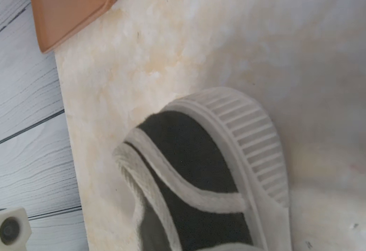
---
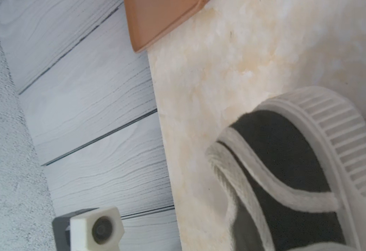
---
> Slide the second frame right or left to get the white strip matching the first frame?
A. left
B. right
A
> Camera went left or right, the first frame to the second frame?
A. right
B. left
B
